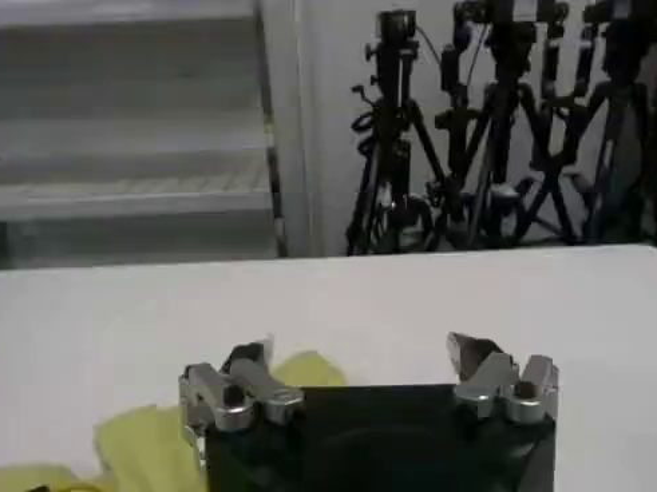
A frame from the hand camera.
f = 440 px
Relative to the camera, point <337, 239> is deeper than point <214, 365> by 45.6 inches.
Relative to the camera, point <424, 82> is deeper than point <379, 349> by 39.2 inches.
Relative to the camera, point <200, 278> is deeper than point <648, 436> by 8.6 inches.
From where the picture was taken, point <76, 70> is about 47.5 inches away.
